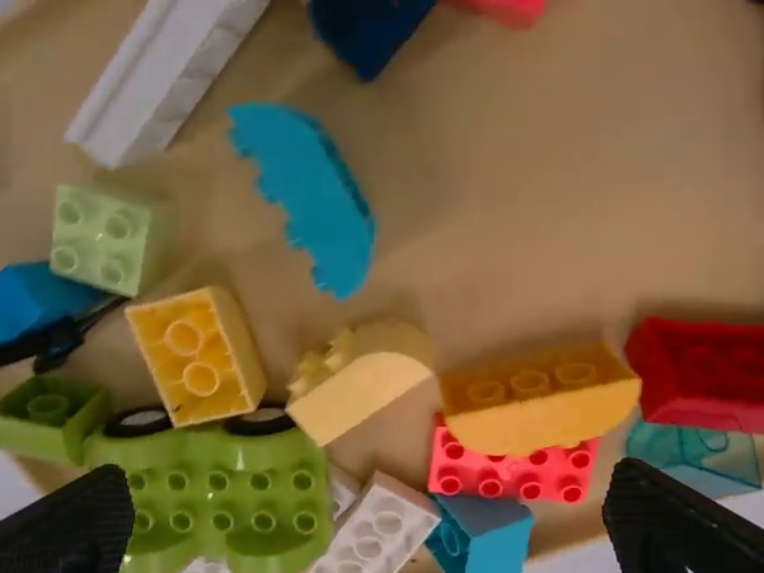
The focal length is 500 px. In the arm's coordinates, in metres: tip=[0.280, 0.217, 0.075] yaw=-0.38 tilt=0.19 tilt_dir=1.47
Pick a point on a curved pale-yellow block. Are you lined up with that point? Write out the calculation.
Curved pale-yellow block: at (360, 377)
Where the gripper would land: (381, 357)
Error right in the picture ≈ -0.007 m
Error up in the picture ≈ -0.008 m
Picture right, in the arm's axes = (cos(yaw), sin(yaw)) = (cos(-0.38), sin(-0.38)) = (0.929, -0.371)
Picture up, in the arm's axes = (-sin(yaw), cos(yaw)) = (0.371, 0.929)
Move = error right * picture right + error up * picture up = -0.007 * (0.929, -0.371) + (-0.008) * (0.371, 0.929) = (-0.009, -0.005) m
New position = tip + move = (0.280, 0.217) + (-0.009, -0.005) = (0.271, 0.212) m
Length of the move = sqrt((-0.009)^2 + (-0.005)^2) = 0.010 m
Lined up (within 0.02 m)? 0.010 < 0.02, so yes
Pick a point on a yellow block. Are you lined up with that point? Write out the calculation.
Yellow block: at (198, 356)
Where the gripper would land: (381, 357)
Error right in the picture ≈ -0.066 m
Error up in the picture ≈ -0.006 m
Picture right, in the arm's axes = (cos(yaw), sin(yaw)) = (cos(-0.38), sin(-0.38)) = (0.929, -0.371)
Picture up, in the arm's axes = (-sin(yaw), cos(yaw)) = (0.371, 0.929)
Move = error right * picture right + error up * picture up = -0.066 * (0.929, -0.371) + (-0.006) * (0.371, 0.929) = (-0.064, 0.019) m
New position = tip + move = (0.280, 0.217) + (-0.064, 0.019) = (0.216, 0.236) m
Length of the move = sqrt((-0.064)^2 + 0.019^2) = 0.067 m
Lined up (within 0.02 m)? 0.067 >= 0.02, so no
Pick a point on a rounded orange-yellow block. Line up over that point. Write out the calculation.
Rounded orange-yellow block: at (537, 398)
Where the gripper would land: (381, 357)
Error right in the picture ≈ 0.052 m
Error up in the picture ≈ -0.015 m
Picture right, in the arm's axes = (cos(yaw), sin(yaw)) = (cos(-0.38), sin(-0.38)) = (0.929, -0.371)
Picture up, in the arm's axes = (-sin(yaw), cos(yaw)) = (0.371, 0.929)
Move = error right * picture right + error up * picture up = 0.052 * (0.929, -0.371) + (-0.015) * (0.371, 0.929) = (0.043, -0.033) m
New position = tip + move = (0.280, 0.217) + (0.043, -0.033) = (0.323, 0.184) m
Length of the move = sqrt(0.043^2 + (-0.033)^2) = 0.054 m
Lined up before moving (within 0.02 m)? 0.054 >= 0.02, so no
